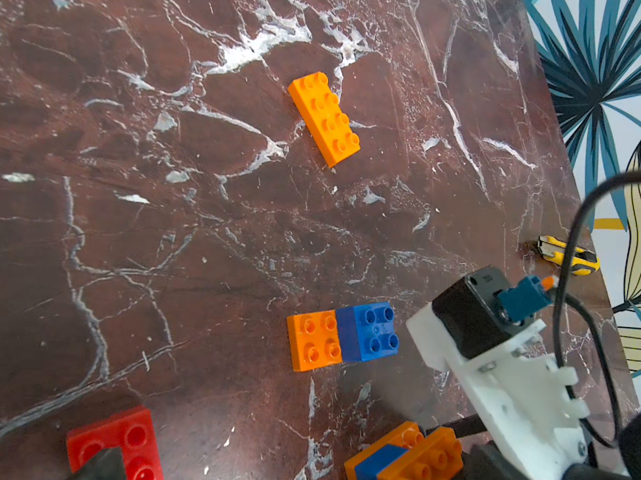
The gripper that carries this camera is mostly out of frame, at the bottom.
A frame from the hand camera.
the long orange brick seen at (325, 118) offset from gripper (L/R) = 24 mm right
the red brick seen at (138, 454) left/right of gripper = left
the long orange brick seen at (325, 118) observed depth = 265 mm
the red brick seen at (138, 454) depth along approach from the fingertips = 36 mm
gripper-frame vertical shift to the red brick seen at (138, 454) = 47 mm down
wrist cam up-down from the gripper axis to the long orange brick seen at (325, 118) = 58 mm up
